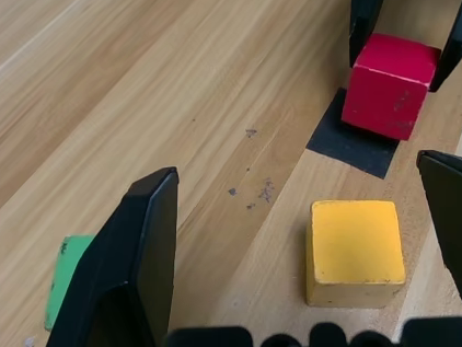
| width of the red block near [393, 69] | 4.1 centimeters |
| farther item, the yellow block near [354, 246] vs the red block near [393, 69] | the red block |
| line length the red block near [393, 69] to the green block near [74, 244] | 18.3 centimeters |
